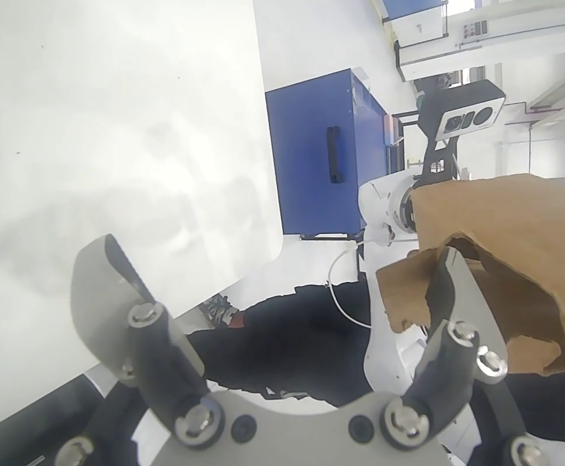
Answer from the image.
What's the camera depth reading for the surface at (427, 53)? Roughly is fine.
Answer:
532 cm.
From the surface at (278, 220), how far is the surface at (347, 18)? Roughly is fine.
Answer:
372 cm.
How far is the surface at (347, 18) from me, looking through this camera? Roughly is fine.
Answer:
323 cm.
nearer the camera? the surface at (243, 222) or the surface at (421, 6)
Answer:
The surface at (243, 222).
